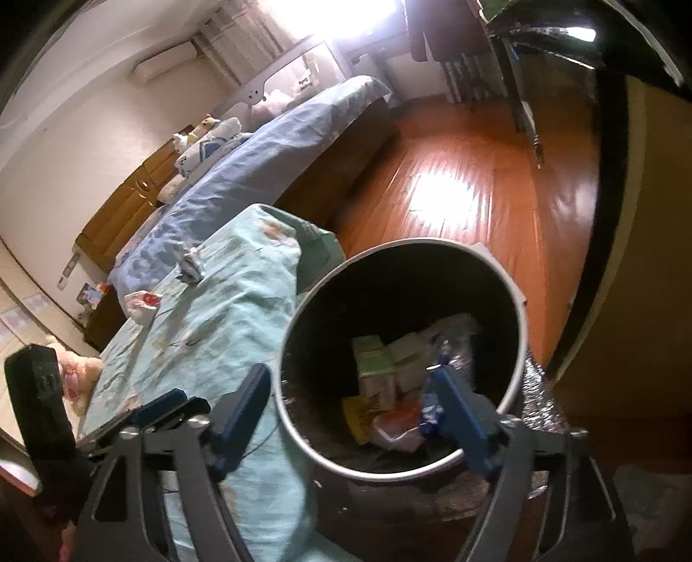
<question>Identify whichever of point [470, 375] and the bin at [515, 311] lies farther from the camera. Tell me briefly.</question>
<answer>Looking at point [470, 375] and the bin at [515, 311], the one further back is point [470, 375].</answer>
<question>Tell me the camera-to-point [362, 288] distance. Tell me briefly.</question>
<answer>Point [362, 288] appears at a camera distance of 27.1cm.</answer>
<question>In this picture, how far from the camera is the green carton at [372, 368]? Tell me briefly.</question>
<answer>Along the camera's viewing axis, the green carton at [372, 368] is 24.1cm out.</answer>
